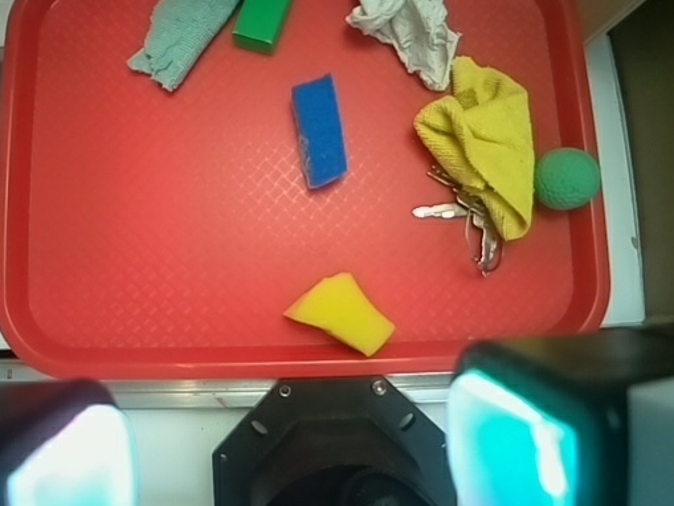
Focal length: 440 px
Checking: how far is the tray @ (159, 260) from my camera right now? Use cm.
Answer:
27.5 cm
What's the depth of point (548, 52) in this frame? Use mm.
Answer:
325 mm
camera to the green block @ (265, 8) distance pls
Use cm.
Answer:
28.9 cm
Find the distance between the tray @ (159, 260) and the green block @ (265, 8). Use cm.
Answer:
18.5 cm
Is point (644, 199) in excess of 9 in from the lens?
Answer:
Yes
